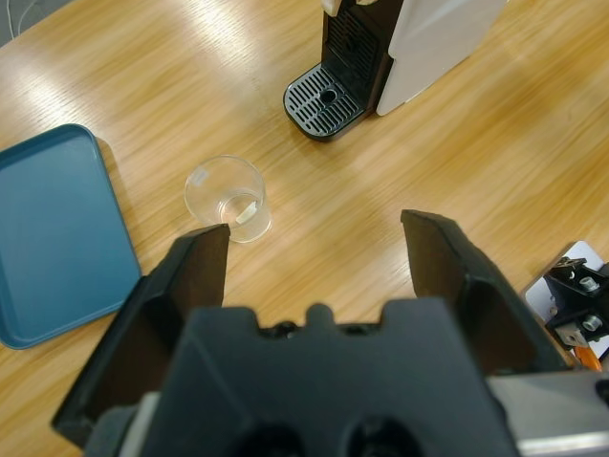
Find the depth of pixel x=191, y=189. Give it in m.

From the viewpoint of this photo, pixel x=191, y=189 is 0.273 metres away.

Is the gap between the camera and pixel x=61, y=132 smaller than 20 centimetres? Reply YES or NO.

NO

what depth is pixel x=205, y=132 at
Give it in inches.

The distance between the lens and pixel x=205, y=132 is 14.4 inches.

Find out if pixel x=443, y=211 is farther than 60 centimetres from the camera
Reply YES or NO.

NO

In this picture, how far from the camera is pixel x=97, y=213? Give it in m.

The distance from the camera to pixel x=97, y=213 is 0.340 metres.

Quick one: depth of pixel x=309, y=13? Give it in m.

Pixel x=309, y=13 sits 0.407 metres from the camera.

